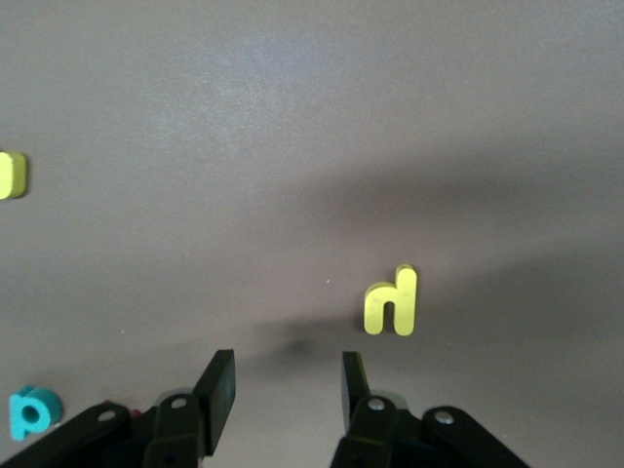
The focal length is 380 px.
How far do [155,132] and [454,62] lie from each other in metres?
0.14

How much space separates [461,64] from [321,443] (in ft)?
0.66

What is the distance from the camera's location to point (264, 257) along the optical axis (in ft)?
0.61

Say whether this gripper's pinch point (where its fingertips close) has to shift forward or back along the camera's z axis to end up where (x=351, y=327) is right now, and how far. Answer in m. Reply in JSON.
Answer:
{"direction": "forward", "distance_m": 0.025}

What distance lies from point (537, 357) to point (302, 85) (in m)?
0.17

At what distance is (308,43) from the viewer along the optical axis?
16.2cm

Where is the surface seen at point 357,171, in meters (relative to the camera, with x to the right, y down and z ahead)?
(0.020, -0.029, 0.172)

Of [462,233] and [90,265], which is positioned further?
[90,265]

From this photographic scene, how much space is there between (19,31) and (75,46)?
27mm

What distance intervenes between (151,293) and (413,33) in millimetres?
176

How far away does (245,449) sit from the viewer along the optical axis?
0.694ft

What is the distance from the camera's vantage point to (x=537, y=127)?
160 millimetres

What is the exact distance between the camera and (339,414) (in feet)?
0.66

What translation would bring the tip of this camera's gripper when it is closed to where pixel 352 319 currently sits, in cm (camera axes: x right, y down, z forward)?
(3.0, -1.8, 2.4)

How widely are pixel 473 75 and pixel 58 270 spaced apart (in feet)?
0.74

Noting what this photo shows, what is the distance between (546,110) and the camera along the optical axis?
15.8 cm

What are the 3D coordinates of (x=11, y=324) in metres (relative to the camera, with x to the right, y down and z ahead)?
(-0.169, 0.050, 0.209)

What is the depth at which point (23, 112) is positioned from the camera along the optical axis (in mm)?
182

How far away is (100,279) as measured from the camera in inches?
7.75

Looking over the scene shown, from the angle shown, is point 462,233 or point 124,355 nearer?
point 462,233

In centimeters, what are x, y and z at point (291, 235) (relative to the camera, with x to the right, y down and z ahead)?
(-1.1, 0.0, 18.2)

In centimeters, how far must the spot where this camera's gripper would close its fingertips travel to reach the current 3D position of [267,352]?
3.6

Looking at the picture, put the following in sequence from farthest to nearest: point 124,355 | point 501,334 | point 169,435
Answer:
point 124,355 → point 501,334 → point 169,435

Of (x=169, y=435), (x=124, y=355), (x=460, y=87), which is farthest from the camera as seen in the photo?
(x=124, y=355)

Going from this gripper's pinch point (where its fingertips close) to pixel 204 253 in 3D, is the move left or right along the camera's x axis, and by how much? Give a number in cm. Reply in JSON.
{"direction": "left", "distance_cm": 4.4}

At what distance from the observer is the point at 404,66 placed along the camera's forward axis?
0.16 meters

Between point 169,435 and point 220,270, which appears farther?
point 220,270
